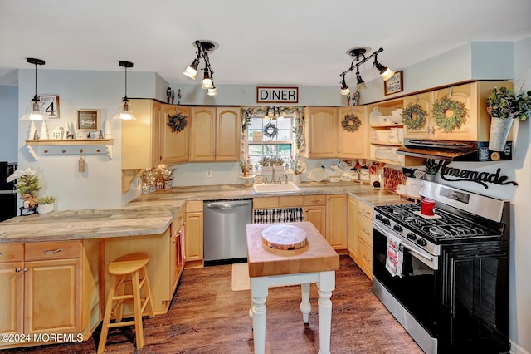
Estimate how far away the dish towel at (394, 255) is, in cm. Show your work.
Edges: (395, 236), (393, 276)
Actual size ~ 36.2 cm
Size in the image = sqrt((395 - 393)**2 + (276 - 236)**2) = 40 px
Focal length ~ 270 px
Depth = focal length * actual size / size in the image = 270 * 36.2 / 40 = 244.3 cm
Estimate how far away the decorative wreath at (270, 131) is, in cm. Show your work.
Edges: (270, 121), (270, 139)
Actual size ~ 29.0 cm
Size in the image = 139 - 121 = 18 px
Depth = focal length * actual size / size in the image = 270 * 29.0 / 18 = 435.0 cm
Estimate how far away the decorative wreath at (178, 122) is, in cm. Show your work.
Edges: (166, 122), (187, 122)
Actual size ~ 27.8 cm
Size in the image = 187 - 166 = 21 px
Depth = focal length * actual size / size in the image = 270 * 27.8 / 21 = 357.4 cm
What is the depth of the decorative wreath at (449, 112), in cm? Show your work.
Edges: (446, 95), (446, 132)
Actual size ~ 31.9 cm
Size in the image = 132 - 95 = 37 px
Depth = focal length * actual size / size in the image = 270 * 31.9 / 37 = 232.8 cm
